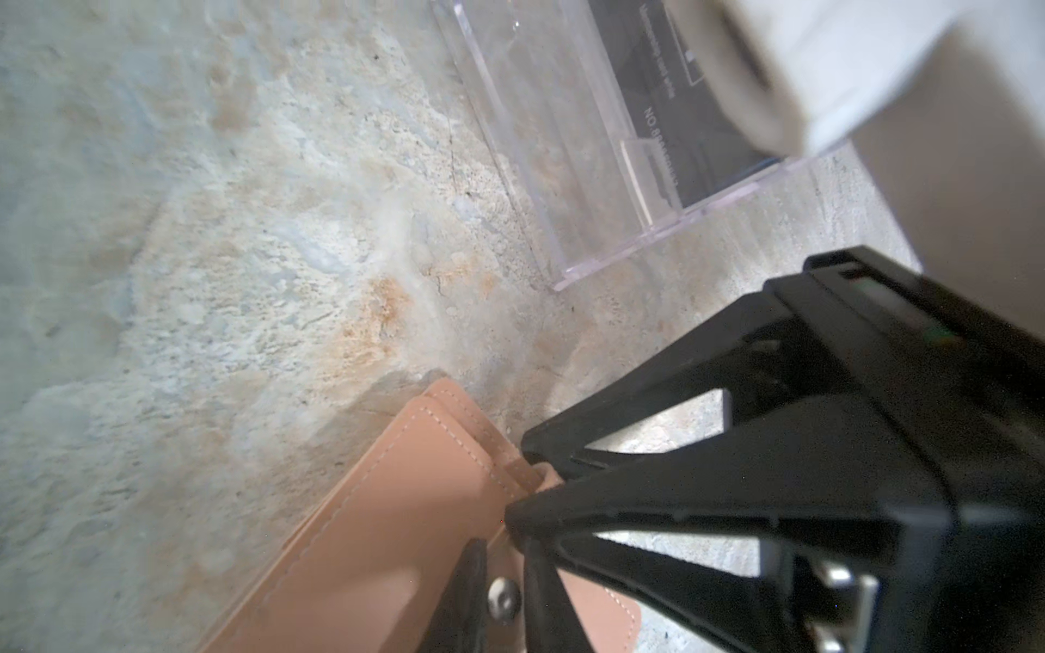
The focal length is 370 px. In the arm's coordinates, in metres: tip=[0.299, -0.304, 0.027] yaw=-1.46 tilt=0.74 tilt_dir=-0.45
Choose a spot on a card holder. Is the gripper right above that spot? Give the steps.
Card holder: pixel (395, 537)
Where the gripper would land: (494, 547)
Error right in the image ≈ -0.025 m
Error up in the image ≈ 0.006 m
Image right, in the arm's axes = (cos(yaw), sin(yaw)) = (cos(-1.46), sin(-1.46)) = (0.111, -0.994)
Image up, in the arm's axes = (-sin(yaw), cos(yaw)) = (0.994, 0.111)
Move = error right × image right + error up × image up = -0.025 × (0.111, -0.994) + 0.006 × (0.994, 0.111) = (0.003, 0.026) m
Goal = tip + move = (0.299, -0.304) + (0.003, 0.026) = (0.302, -0.278) m
Distance to move = √(0.003² + 0.026²) = 0.026 m
Lined up (within 0.02 m)? 0.026 ≥ 0.02, so no
